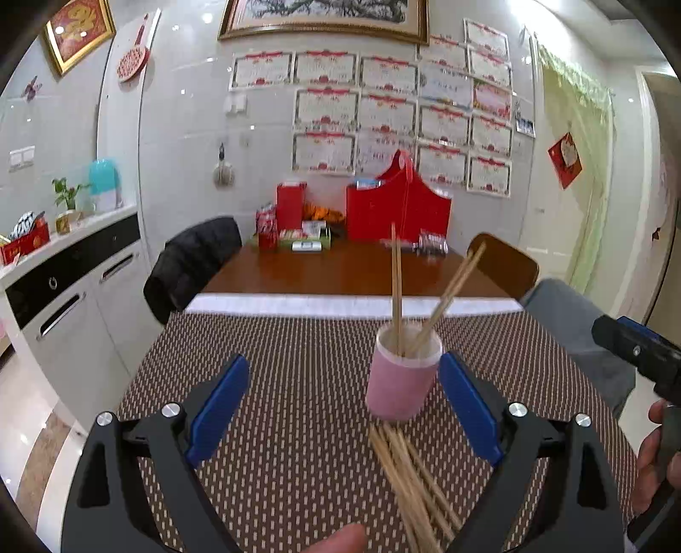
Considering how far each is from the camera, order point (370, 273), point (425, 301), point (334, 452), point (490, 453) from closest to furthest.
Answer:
1. point (490, 453)
2. point (334, 452)
3. point (425, 301)
4. point (370, 273)

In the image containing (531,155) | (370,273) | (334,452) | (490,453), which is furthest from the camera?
(531,155)

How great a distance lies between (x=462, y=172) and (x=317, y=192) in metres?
0.707

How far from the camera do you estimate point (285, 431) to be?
289 millimetres

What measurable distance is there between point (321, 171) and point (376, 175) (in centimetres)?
24.7

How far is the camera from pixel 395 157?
1019 millimetres

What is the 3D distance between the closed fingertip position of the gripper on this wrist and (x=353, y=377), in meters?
0.275

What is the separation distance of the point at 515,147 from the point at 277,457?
1563 millimetres

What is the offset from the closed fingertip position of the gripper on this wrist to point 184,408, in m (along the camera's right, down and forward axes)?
(-0.053, 0.006, -0.062)

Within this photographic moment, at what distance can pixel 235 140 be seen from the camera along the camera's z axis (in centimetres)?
96.5

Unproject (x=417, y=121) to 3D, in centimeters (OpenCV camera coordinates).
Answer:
(33.7, -73.4, 97.8)

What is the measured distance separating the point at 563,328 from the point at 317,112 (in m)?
1.189

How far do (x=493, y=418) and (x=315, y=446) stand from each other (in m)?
0.273

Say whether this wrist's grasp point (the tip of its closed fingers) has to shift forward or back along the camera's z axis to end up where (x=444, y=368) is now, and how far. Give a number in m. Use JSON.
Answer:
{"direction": "back", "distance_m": 0.024}

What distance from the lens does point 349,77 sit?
87.3 centimetres

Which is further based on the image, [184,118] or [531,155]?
[531,155]

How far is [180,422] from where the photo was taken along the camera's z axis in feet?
0.205

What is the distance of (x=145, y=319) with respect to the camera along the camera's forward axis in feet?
3.724

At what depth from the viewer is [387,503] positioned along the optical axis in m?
0.208

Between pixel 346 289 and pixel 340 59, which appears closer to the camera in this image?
pixel 346 289

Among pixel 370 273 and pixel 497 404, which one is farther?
pixel 370 273

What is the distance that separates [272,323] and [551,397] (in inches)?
21.50

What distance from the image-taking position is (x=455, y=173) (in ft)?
3.586

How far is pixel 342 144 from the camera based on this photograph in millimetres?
1018

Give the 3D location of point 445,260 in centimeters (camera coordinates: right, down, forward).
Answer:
(36.8, -8.7, 88.9)

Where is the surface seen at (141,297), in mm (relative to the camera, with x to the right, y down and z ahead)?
(-1078, 66, 1100)

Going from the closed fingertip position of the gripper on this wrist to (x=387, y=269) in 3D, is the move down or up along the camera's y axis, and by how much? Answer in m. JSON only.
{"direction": "up", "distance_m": 0.079}
